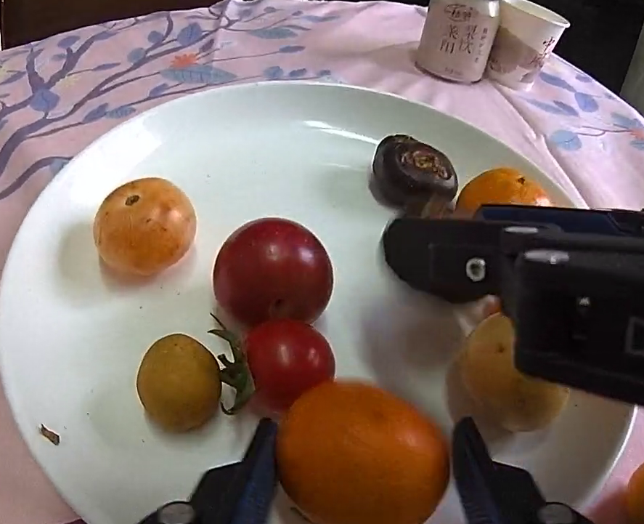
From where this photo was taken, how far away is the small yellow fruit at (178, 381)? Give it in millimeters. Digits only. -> 122
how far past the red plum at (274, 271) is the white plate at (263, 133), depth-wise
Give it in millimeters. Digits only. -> 101
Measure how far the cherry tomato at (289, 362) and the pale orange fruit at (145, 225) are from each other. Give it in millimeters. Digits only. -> 79
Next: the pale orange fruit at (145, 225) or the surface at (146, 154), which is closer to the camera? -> pale orange fruit at (145, 225)
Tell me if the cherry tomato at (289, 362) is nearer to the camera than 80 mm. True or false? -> false
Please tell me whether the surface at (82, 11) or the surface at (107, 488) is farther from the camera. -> surface at (82, 11)
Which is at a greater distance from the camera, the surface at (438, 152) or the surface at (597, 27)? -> surface at (597, 27)
